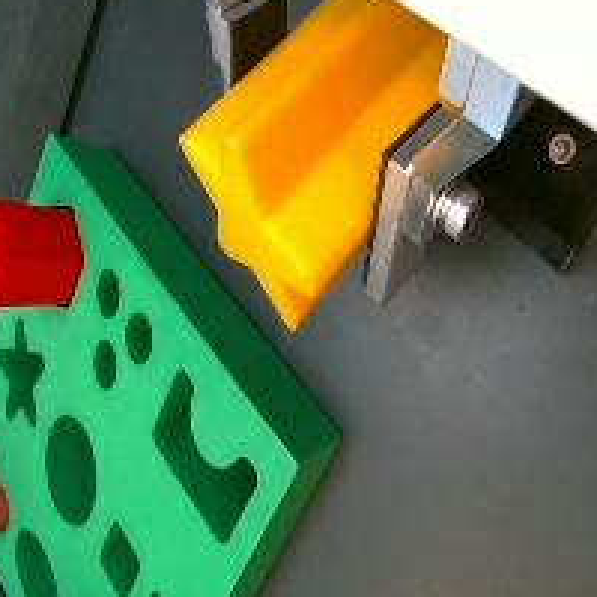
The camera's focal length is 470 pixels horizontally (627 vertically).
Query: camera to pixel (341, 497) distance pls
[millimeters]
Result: I'd say 253 mm.
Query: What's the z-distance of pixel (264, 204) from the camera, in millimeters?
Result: That's 122 mm.
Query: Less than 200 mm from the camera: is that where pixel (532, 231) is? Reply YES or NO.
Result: YES.
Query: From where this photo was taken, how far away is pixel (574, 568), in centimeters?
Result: Around 20.0 cm.
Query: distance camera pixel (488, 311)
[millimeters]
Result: That's 216 mm.
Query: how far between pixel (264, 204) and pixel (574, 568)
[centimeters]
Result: 18.1 cm or so.
